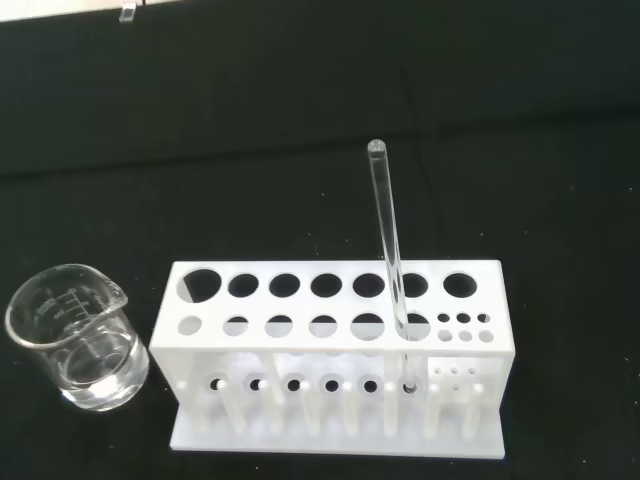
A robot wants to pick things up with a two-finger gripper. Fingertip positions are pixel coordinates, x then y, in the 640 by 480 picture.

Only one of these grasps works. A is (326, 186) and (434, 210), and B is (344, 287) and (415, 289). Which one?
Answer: A

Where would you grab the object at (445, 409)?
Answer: [[323, 191], [436, 187]]

